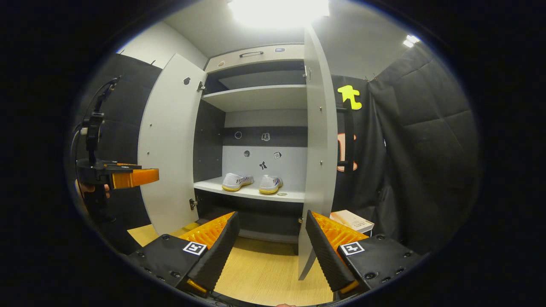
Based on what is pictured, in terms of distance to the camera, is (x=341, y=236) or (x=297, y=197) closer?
(x=341, y=236)

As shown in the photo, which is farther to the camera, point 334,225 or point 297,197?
point 297,197

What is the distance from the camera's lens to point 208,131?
2.025 feet

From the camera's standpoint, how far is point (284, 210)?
67.1cm

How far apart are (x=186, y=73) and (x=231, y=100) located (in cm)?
28.2

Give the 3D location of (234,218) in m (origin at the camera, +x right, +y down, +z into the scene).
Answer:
(-0.042, 0.075, 0.130)

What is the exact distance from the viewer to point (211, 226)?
10.2 centimetres

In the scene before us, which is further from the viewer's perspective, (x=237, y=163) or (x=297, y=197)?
(x=237, y=163)

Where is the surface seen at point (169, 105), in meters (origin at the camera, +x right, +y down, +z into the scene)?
(-0.376, -0.211, 0.352)

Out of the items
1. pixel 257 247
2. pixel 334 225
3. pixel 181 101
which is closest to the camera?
pixel 334 225

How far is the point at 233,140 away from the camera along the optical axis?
0.747m

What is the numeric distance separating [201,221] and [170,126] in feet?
1.539

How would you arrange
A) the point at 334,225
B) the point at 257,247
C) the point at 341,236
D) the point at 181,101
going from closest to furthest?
1. the point at 341,236
2. the point at 334,225
3. the point at 181,101
4. the point at 257,247

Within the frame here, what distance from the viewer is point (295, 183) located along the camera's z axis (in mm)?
669

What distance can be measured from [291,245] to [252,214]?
264mm

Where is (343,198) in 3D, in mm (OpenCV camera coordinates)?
(544, 365, 925)

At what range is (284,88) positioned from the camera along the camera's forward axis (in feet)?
1.515

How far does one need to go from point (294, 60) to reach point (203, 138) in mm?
578

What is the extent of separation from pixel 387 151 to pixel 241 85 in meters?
1.150

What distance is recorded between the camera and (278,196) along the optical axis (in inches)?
17.65

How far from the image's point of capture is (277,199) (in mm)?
440

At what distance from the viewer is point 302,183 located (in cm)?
66.9

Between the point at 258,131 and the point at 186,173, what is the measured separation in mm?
436
